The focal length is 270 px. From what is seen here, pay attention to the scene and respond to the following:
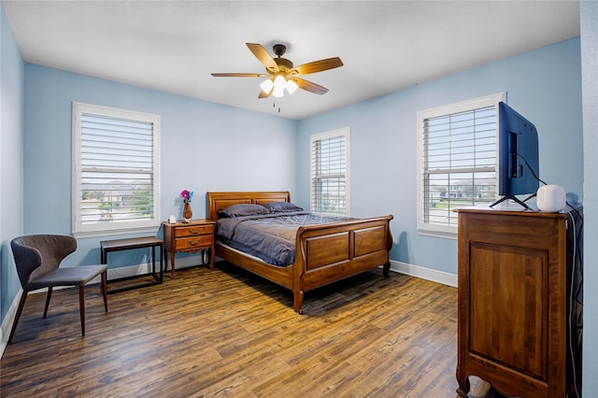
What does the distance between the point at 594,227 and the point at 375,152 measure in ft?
11.2

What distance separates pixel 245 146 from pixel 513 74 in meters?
3.92

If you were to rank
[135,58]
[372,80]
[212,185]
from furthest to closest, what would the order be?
[212,185] → [372,80] → [135,58]

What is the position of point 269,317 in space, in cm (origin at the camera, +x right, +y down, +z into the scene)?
(-28, 114, 261)

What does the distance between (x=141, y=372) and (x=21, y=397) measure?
61cm

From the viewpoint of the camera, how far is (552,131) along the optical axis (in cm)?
273

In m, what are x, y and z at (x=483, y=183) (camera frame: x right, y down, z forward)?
(2.19, -0.18, 3.21)

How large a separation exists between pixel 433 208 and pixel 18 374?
168 inches

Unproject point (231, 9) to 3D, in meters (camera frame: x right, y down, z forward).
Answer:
(-0.55, -1.54, 2.21)

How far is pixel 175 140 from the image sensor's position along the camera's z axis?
166 inches

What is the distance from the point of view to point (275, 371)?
5.99ft

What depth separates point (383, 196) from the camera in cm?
423

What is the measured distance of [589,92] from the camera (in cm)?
103

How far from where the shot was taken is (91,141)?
3547 mm

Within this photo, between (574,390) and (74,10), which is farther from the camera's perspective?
(74,10)

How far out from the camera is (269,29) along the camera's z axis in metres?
2.46

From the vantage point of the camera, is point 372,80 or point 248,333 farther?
point 372,80

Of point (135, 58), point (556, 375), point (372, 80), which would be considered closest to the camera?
point (556, 375)

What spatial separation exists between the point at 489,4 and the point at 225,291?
12.3 ft

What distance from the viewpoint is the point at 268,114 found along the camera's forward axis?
5.29m

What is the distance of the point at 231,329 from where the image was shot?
7.84 feet

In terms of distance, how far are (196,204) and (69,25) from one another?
8.59 ft

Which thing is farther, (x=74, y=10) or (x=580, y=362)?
(x=74, y=10)
